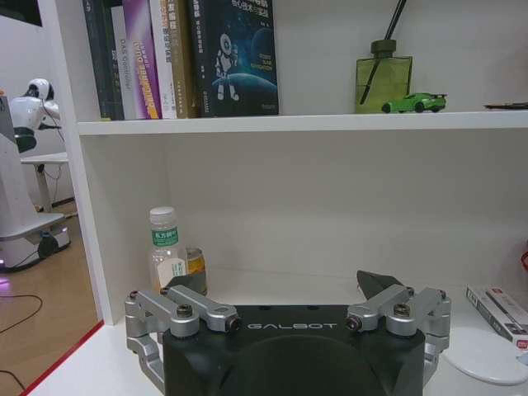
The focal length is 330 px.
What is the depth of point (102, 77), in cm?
50.0
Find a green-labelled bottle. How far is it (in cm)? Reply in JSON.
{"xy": [167, 252], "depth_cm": 52.4}
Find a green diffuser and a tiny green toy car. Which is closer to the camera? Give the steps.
Green diffuser: at (381, 81), depth: about 55.1 cm
Tiny green toy car: at (414, 101), depth: about 40.2 cm
Comparison: 40.2 < 55.1
Closer to the camera: tiny green toy car
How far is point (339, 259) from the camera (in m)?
0.689
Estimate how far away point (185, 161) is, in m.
0.707
